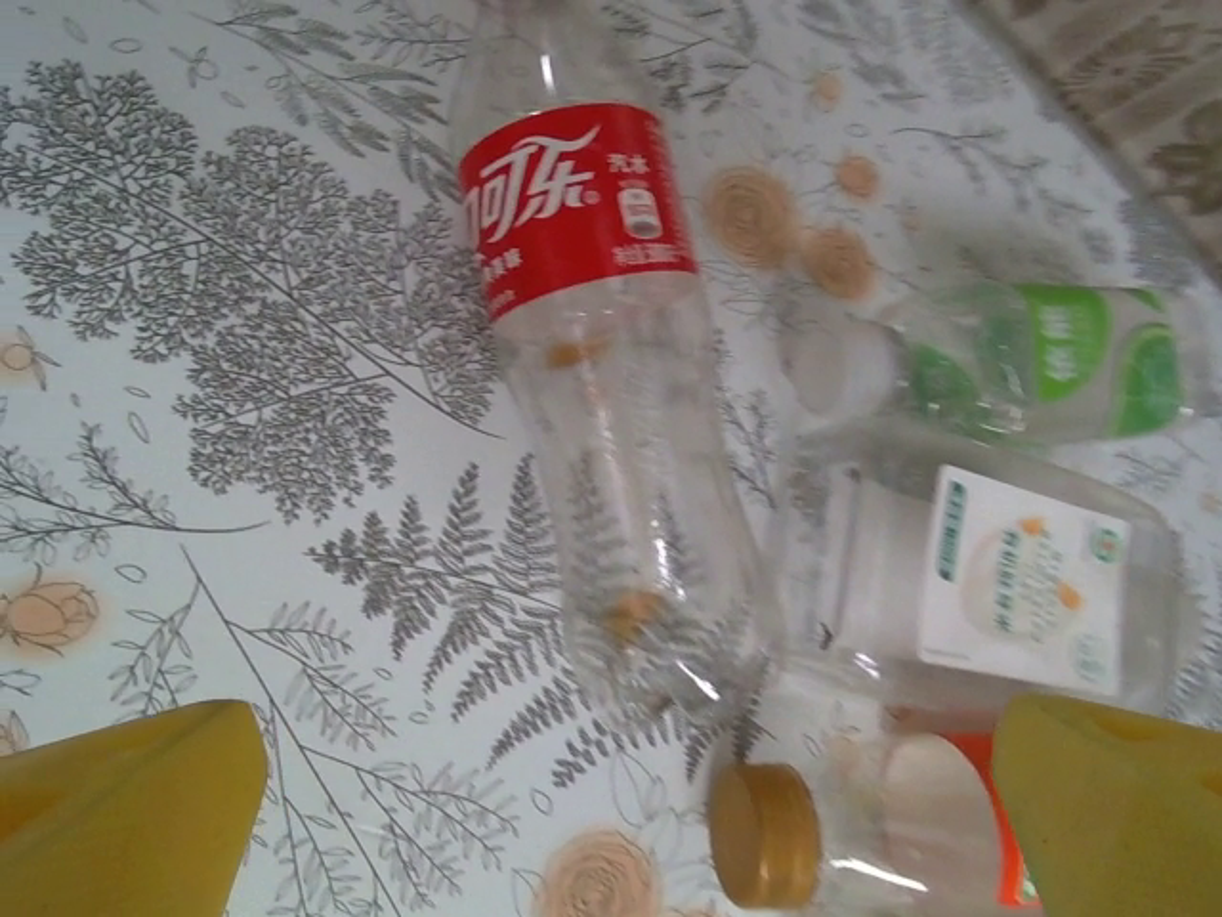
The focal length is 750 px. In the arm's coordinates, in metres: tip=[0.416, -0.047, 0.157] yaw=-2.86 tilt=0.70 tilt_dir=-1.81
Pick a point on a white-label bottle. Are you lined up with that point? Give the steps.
White-label bottle: pixel (1003, 574)
Where the gripper would land, going straight down: (448, 637)
Gap right in the picture ≈ 0.164 m
Gap up in the picture ≈ 0.016 m
Picture right, in the arm's axes = (cos(yaw), sin(yaw)) = (cos(-2.86), sin(-2.86)) = (-0.961, -0.278)
Picture up, in the arm's axes = (-sin(yaw), cos(yaw)) = (0.278, -0.961)
Move = gap right * picture right + gap up * picture up = 0.164 * (-0.961, -0.278) + 0.016 * (0.278, -0.961) = (-0.153, -0.061) m
New position = tip + move = (0.416, -0.047) + (-0.153, -0.061) = (0.263, -0.108) m
Length of the move = sqrt((-0.153)^2 + (-0.061)^2) = 0.165 m
Lined up (within 0.02 m)? 0.165 >= 0.02, so no
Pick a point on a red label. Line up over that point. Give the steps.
Red label: pixel (583, 207)
Where the gripper would land, going straight down: (448, 637)
Gap right in the picture ≈ 0.020 m
Gap up in the picture ≈ 0.110 m
Picture right, in the arm's axes = (cos(yaw), sin(yaw)) = (cos(-2.86), sin(-2.86)) = (-0.961, -0.278)
Picture up, in the arm's axes = (-sin(yaw), cos(yaw)) = (0.278, -0.961)
Move = gap right * picture right + gap up * picture up = 0.020 * (-0.961, -0.278) + 0.110 * (0.278, -0.961) = (0.011, -0.111) m
New position = tip + move = (0.416, -0.047) + (0.011, -0.111) = (0.427, -0.158) m
Length of the move = sqrt(0.011^2 + (-0.111)^2) = 0.112 m
Lined up before moving (within 0.02 m)? 0.112 >= 0.02, so no
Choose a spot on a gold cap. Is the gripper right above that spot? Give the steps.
Gold cap: pixel (764, 835)
Where the gripper would land, going straight down: (448, 637)
Gap right in the picture ≈ 0.082 m
Gap up in the picture ≈ -0.056 m
Picture right, in the arm's axes = (cos(yaw), sin(yaw)) = (cos(-2.86), sin(-2.86)) = (-0.961, -0.278)
Picture up, in the arm's axes = (-sin(yaw), cos(yaw)) = (0.278, -0.961)
Move = gap right * picture right + gap up * picture up = 0.082 * (-0.961, -0.278) + (-0.056) * (0.278, -0.961) = (-0.094, 0.031) m
New position = tip + move = (0.416, -0.047) + (-0.094, 0.031) = (0.322, -0.016) m
Length of the move = sqrt((-0.094)^2 + 0.031^2) = 0.099 m
Lined up (within 0.02 m)? 0.099 >= 0.02, so no
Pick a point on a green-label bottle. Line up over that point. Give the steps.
Green-label bottle: pixel (1041, 363)
Where the gripper would land, going straight down: (448, 637)
Gap right in the picture ≈ 0.180 m
Gap up in the picture ≈ 0.084 m
Picture right, in the arm's axes = (cos(yaw), sin(yaw)) = (cos(-2.86), sin(-2.86)) = (-0.961, -0.278)
Picture up, in the arm's axes = (-sin(yaw), cos(yaw)) = (0.278, -0.961)
Move = gap right * picture right + gap up * picture up = 0.180 * (-0.961, -0.278) + 0.084 * (0.278, -0.961) = (-0.150, -0.131) m
New position = tip + move = (0.416, -0.047) + (-0.150, -0.131) = (0.266, -0.178) m
Length of the move = sqrt((-0.150)^2 + (-0.131)^2) = 0.199 m
Lined up before moving (within 0.02 m)? 0.199 >= 0.02, so no
